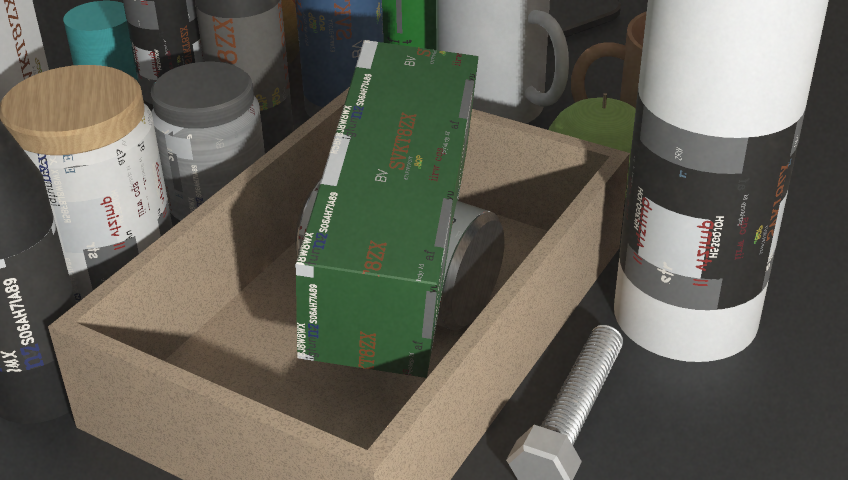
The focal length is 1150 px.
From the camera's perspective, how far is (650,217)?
2.080 feet

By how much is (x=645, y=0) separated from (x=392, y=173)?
0.537m

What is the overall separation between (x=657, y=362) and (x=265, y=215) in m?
0.259

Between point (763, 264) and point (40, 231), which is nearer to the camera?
point (40, 231)

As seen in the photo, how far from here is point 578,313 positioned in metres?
0.711

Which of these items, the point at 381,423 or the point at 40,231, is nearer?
the point at 40,231

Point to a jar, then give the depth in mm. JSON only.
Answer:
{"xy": [204, 130], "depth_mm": 738}

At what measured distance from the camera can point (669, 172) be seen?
1.996ft

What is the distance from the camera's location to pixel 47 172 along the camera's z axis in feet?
2.037

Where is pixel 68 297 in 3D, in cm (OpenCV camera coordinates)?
(-19.3, 3.1, 62.4)

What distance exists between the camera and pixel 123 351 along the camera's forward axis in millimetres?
579

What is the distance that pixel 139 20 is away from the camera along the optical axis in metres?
0.808

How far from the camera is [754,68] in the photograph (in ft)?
1.830

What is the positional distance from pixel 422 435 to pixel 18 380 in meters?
0.232

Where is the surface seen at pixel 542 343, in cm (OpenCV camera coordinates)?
(7.0, 6.1, 67.7)

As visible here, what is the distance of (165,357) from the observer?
0.678 metres

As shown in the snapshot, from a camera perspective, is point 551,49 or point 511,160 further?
point 551,49

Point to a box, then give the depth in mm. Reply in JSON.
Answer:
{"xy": [386, 211], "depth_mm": 588}

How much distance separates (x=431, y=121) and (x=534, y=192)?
144 millimetres
